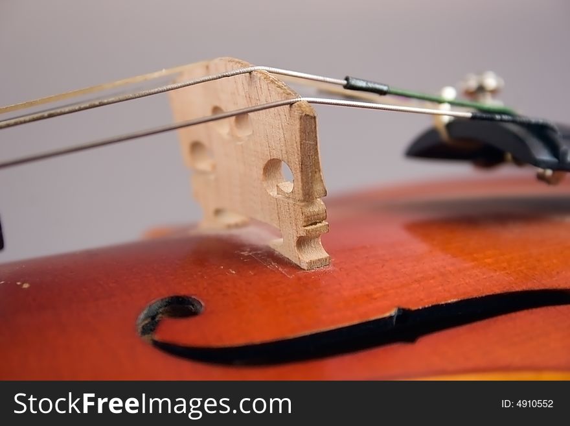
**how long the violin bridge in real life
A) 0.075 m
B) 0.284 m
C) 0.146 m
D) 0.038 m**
D

